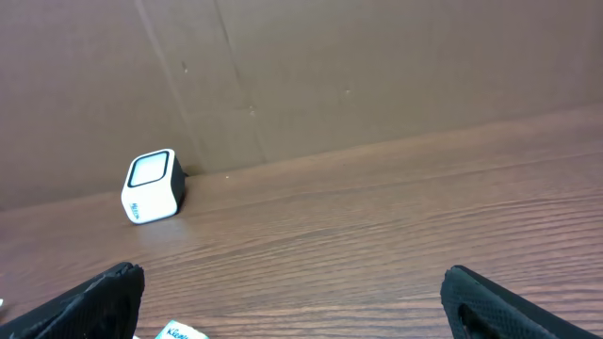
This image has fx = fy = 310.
Could you check if the point at (56, 197) is closer to the camera than 60 cm?
A. No B. Yes
-> A.
Which is farther out, the point at (144, 266) or the cardboard wall at (378, 65)?
A. the cardboard wall at (378, 65) B. the point at (144, 266)
-> A.
I need the actual distance from the cardboard wall at (378, 65) to the point at (120, 226), not the on-screen one.
A. 56 cm B. 29 cm C. 205 cm D. 107 cm
-> A.
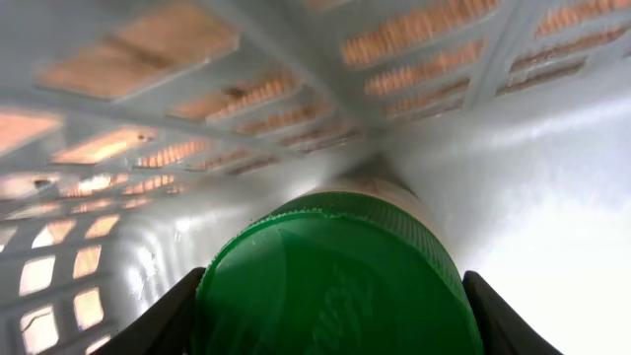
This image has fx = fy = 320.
Could you check if the point at (312, 246) is closer to the camera than 4.9 cm?
A. No B. Yes
-> A.
Which is farther out, the point at (471, 90) or the point at (440, 228)?
A. the point at (471, 90) B. the point at (440, 228)
-> B.
I need the actual distance from the point at (312, 246) to the point at (540, 116), not the on-screen one.
A. 10 cm B. 7 cm C. 16 cm
-> A.
